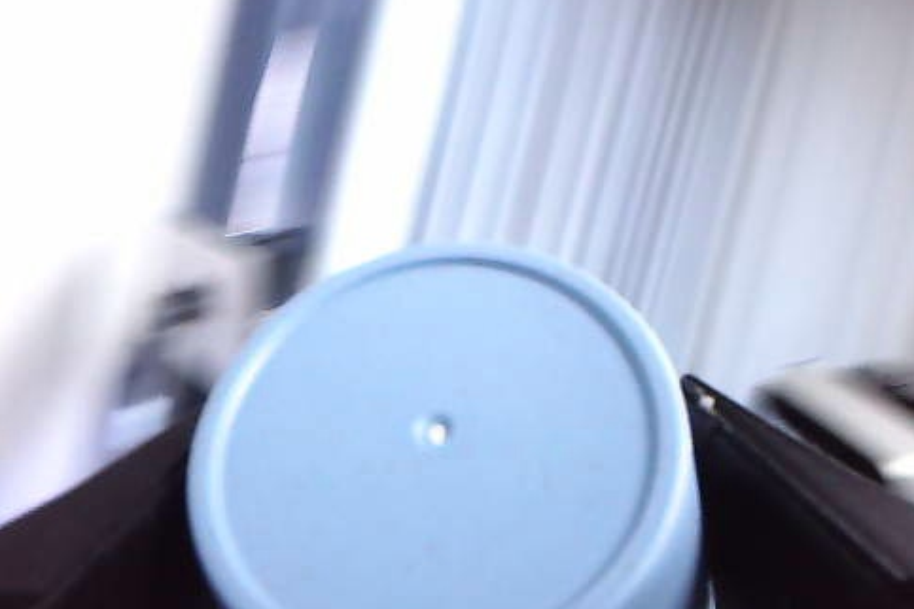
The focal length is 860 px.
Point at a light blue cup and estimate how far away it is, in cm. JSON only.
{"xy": [441, 479], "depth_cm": 9.4}
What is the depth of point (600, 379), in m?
0.10
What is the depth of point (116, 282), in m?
1.41
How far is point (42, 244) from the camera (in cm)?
121.6
